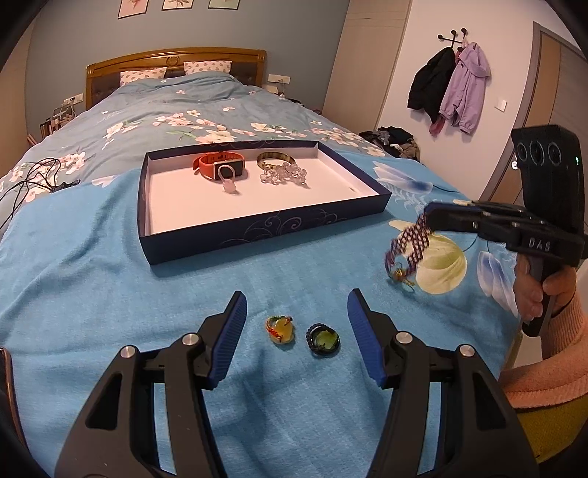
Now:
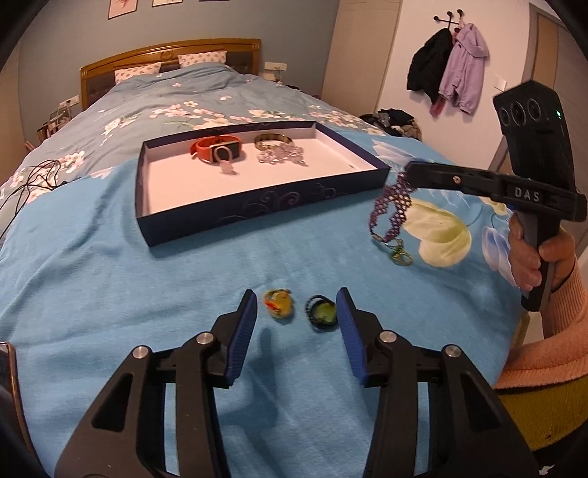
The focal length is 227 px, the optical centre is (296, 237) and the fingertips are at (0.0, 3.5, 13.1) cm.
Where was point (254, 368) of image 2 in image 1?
[256, 392]
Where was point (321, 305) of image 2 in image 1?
[321, 332]
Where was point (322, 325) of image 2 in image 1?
[321, 352]
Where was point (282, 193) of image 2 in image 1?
[285, 218]
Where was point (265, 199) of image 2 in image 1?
[268, 223]
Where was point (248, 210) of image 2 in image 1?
[251, 234]
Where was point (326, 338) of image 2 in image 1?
[325, 364]
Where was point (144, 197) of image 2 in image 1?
[146, 213]
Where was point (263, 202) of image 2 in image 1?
[266, 226]
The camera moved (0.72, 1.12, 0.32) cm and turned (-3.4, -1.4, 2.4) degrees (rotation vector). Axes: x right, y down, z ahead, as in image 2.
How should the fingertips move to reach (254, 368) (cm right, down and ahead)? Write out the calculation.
In image 1: (256, 392)
Lens distortion: too large to triangulate
Estimated depth ≈ 11.6 cm
Right of the camera ≈ -2.5 cm
Down from the camera ≈ 7.7 cm
Offset = (right, down, depth) - fingertips = (-2.5, 7.7, 11.6) - (0.0, 3.5, 13.1) = (-2.5, 4.2, -1.5) cm
Between the fingers? no
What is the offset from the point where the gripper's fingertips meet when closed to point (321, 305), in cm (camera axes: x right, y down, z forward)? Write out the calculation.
In image 1: (321, 332)
Lens distortion: too large to triangulate
Estimated depth ≈ 14.9 cm
Right of the camera = (x - centre x) · depth / focal length = (321 - 296) · 14.9 / 227 = 1.6 cm
Down from the camera = (y - centre y) · depth / focal length = (305 - 237) · 14.9 / 227 = 4.5 cm
Offset = (right, down, depth) - fingertips = (1.6, 4.5, 14.9) - (0.0, 3.5, 13.1) = (1.6, 1.0, 1.8) cm
Between the fingers? maybe
